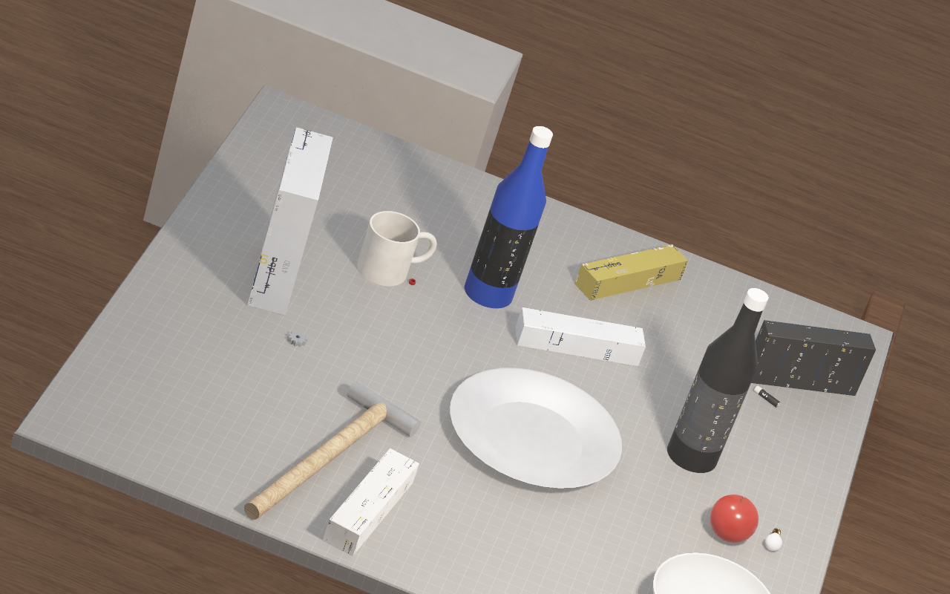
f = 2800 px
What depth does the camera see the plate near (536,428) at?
Around 400 cm.

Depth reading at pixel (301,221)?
Around 396 cm.

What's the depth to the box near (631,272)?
Around 430 cm.

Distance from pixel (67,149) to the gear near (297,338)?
Around 184 cm.

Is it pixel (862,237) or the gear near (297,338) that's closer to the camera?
The gear near (297,338).

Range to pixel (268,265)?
Around 401 cm.

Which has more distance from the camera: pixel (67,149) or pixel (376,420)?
Pixel (67,149).

